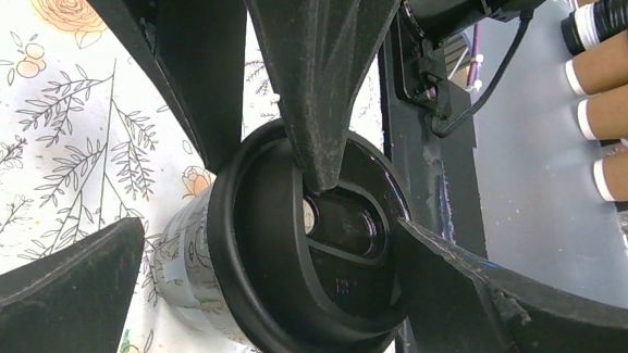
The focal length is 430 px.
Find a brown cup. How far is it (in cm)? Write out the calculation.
Position in the image: (595, 71)
Edge pixels: (593, 47), (613, 87)
Size in the image = √((613 - 593)² + (87 - 47)²) = 45 px
True size ≈ 6.8 cm
Distance from the camera = focal length × true size / size in the image = 430 × 6.8 / 45 = 65.0 cm
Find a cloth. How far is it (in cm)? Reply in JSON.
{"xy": [58, 141], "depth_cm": 19.7}
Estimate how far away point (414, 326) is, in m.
0.128
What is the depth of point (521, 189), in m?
0.459
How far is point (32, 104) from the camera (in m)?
0.195
